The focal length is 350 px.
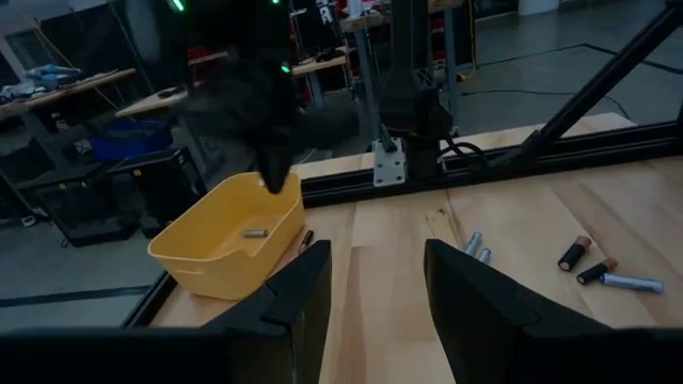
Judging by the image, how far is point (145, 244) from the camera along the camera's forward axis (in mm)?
2300

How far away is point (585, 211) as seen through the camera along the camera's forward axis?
418 millimetres

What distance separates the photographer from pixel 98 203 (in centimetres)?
236.3

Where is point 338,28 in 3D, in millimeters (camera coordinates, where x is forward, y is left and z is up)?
(2579, 38, 1251)

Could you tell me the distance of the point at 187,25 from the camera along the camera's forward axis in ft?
0.814

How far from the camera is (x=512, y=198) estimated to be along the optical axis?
1.548 feet

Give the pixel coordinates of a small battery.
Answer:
[306, 239]

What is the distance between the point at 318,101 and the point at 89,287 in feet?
6.606

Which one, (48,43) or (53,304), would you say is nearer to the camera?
(53,304)

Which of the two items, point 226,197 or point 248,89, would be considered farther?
point 226,197

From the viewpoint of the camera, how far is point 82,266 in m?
2.245

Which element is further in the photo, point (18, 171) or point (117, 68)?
point (117, 68)

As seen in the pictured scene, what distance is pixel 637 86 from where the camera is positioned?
2581mm

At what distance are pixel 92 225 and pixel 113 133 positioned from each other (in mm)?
929

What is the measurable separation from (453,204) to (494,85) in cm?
333.3

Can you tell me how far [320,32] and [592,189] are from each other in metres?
2.578

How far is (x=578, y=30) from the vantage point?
4.150 meters

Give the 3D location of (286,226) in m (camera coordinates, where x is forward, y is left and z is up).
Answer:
(0.479, 0.079, -0.044)
